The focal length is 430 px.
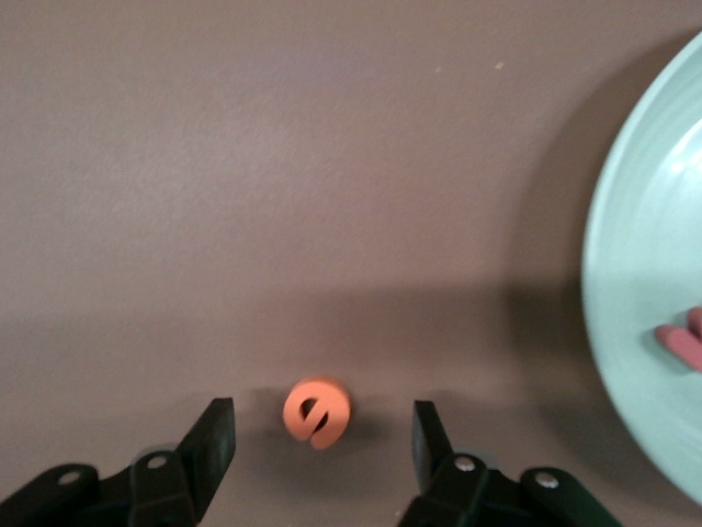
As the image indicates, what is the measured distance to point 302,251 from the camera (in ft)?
0.55

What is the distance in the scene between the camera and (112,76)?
166 mm

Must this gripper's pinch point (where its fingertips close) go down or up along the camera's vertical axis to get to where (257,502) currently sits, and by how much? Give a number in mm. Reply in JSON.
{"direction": "down", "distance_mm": 39}

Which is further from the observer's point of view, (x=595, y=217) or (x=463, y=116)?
(x=463, y=116)

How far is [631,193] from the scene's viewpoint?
15.1 cm

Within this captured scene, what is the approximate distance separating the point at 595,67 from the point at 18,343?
0.26 m

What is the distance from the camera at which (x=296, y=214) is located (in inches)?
6.60

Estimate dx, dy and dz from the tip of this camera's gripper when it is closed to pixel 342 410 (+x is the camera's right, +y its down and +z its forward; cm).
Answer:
(0.6, -0.3, 0.2)

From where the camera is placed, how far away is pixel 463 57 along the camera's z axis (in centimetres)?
16.3

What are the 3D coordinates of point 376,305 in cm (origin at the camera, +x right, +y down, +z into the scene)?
(0.9, 1.6, 16.9)

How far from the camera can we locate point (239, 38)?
0.16 metres

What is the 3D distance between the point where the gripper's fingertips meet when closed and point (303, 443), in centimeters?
1.9

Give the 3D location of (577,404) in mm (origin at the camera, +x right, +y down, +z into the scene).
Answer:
(90, 56, 169)

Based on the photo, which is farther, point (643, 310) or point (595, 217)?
point (643, 310)

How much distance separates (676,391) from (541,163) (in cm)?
10.1

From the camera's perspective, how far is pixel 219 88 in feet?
0.54

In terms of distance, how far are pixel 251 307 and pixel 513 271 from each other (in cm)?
10.5

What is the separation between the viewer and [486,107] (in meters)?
0.16

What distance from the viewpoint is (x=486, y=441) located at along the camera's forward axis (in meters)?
0.17

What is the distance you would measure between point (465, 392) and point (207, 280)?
4.44 inches

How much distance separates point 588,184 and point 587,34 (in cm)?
5.7

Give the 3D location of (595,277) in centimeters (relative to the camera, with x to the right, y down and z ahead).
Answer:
(7.9, 0.4, 13.9)

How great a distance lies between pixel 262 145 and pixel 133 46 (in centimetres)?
6.4

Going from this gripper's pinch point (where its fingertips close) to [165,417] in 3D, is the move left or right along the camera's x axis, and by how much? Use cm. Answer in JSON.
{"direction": "left", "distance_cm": 6.7}
